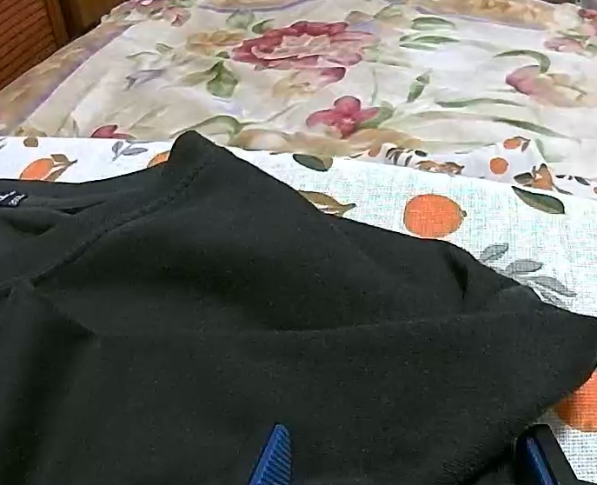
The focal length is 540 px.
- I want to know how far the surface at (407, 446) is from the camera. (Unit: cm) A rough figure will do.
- ~11 cm
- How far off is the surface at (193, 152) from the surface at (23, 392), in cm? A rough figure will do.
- ~10 cm
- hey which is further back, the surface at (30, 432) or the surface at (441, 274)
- the surface at (441, 274)
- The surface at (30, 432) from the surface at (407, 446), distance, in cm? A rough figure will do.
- ~10 cm
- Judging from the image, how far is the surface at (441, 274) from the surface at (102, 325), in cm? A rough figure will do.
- ~10 cm
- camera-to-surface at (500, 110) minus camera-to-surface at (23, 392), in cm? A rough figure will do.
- ~56 cm
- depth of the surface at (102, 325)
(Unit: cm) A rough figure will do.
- ~15 cm
